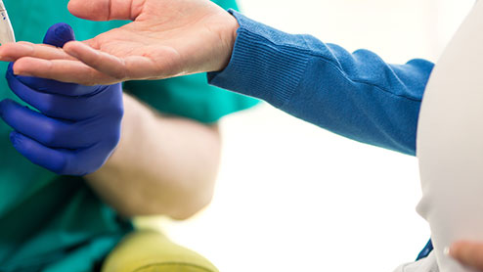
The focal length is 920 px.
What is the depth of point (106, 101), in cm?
73.6
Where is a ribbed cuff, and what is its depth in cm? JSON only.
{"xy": [262, 63], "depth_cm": 68.1}
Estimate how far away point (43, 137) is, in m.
0.717
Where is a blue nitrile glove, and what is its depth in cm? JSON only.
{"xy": [64, 118], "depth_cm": 72.9}
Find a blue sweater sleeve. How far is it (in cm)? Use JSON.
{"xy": [328, 85], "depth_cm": 69.4}
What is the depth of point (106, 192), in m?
0.857
